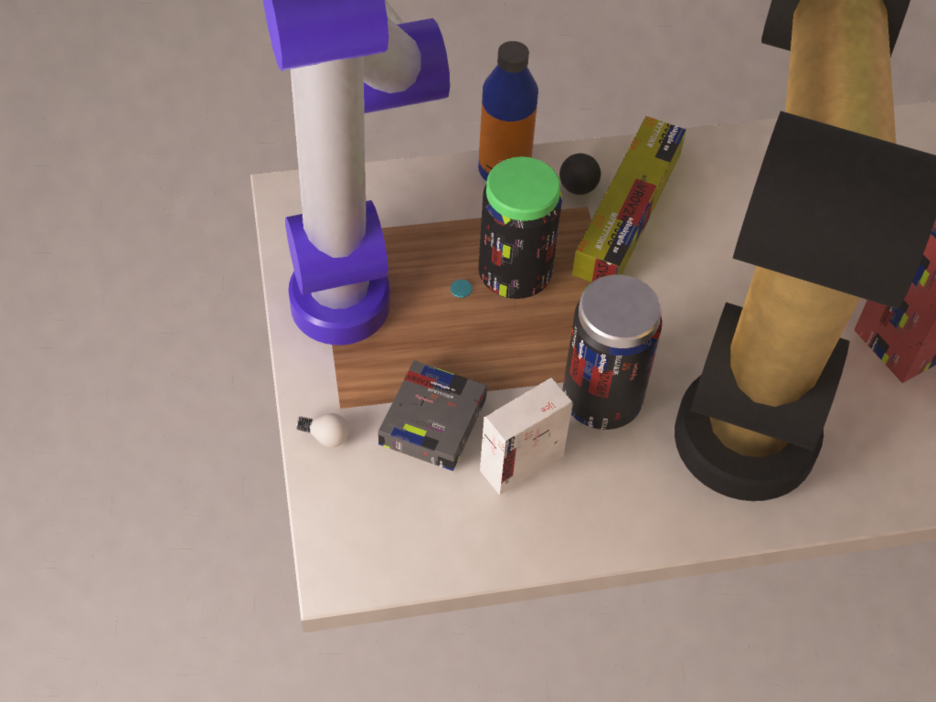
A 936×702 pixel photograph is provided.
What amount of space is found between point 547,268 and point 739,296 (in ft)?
0.649

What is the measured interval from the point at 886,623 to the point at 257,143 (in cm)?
125.6

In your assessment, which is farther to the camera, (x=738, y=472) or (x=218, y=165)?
(x=218, y=165)

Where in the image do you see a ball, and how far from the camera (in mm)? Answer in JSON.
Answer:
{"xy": [579, 174], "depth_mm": 1457}

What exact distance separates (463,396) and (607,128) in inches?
48.47

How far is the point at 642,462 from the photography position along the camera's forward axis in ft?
4.303

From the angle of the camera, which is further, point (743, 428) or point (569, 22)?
point (569, 22)

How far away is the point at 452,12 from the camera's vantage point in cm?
259.6

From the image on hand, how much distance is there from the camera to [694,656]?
190.9 cm

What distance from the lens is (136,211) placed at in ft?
7.576

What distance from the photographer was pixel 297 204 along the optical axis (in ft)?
4.827

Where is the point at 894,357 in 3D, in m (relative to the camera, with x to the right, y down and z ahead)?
(0.406, 0.007, 1.363)

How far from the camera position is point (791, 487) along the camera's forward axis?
1.285m

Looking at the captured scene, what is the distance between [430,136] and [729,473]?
4.205 feet

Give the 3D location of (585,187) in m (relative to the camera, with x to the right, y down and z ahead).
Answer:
(0.120, -0.167, 1.465)

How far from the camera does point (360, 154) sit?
1.187 metres

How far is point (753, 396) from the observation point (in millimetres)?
1187

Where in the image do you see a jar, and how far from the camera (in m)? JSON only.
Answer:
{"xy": [519, 227], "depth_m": 1.314}

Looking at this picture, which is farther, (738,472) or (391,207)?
(391,207)
